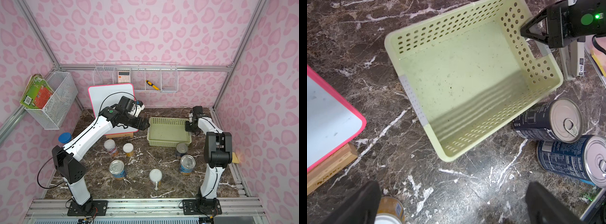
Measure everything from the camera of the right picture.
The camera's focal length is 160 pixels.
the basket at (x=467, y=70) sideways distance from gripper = Right: 0.034 m.
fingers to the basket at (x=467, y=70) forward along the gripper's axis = 0.289 m.
